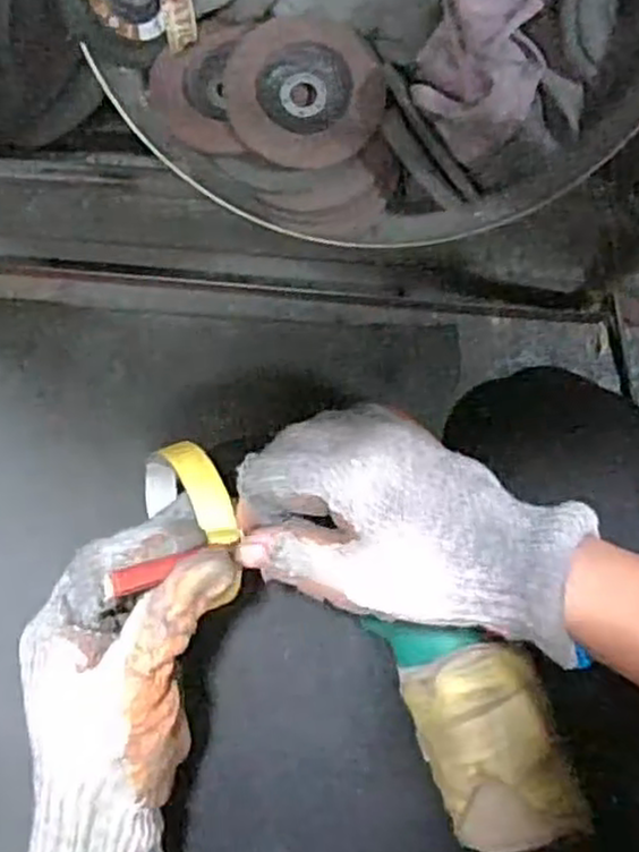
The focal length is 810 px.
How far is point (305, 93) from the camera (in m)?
0.487
